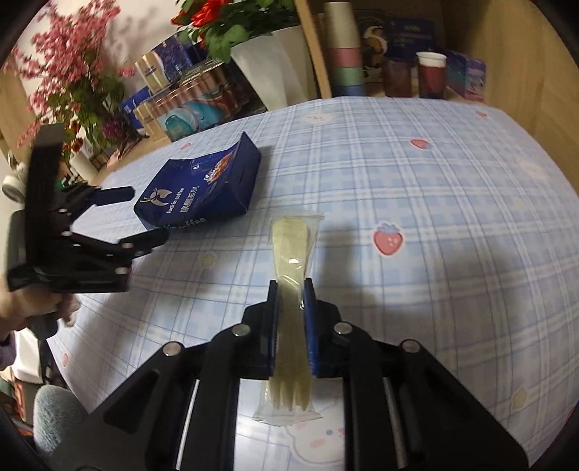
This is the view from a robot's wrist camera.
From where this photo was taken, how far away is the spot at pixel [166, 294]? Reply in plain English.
I'd estimate 19.2 cm.
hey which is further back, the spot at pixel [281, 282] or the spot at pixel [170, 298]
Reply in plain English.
The more distant is the spot at pixel [170, 298].
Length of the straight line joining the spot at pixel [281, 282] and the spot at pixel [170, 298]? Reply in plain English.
roughly 13.5 cm
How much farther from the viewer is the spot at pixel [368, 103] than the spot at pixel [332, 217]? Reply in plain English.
by 14.0 cm
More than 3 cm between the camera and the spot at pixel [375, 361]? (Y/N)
Y
